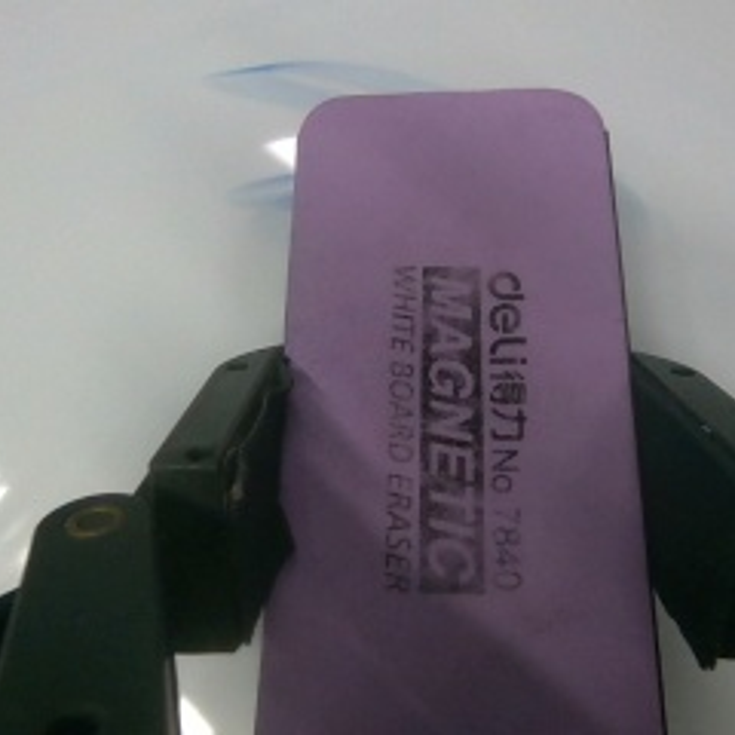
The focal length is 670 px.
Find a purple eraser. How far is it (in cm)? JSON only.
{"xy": [460, 620], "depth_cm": 7.8}
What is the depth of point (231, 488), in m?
0.069
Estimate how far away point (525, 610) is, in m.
0.077
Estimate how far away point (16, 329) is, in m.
0.132
